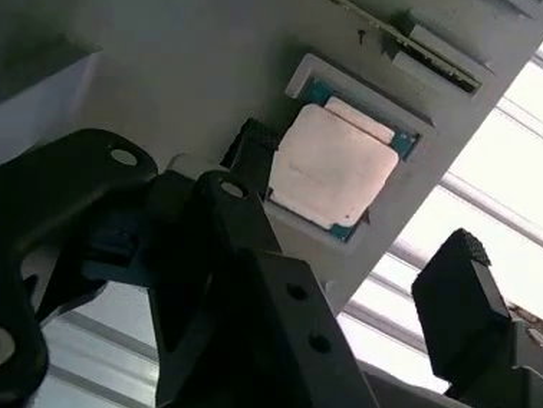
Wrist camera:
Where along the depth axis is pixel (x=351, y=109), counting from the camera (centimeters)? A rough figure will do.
21
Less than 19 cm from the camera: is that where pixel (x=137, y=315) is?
nope
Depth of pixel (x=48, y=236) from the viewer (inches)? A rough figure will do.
3
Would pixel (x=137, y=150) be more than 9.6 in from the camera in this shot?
nope
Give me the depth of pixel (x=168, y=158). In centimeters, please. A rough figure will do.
24
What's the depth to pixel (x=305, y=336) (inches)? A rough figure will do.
3
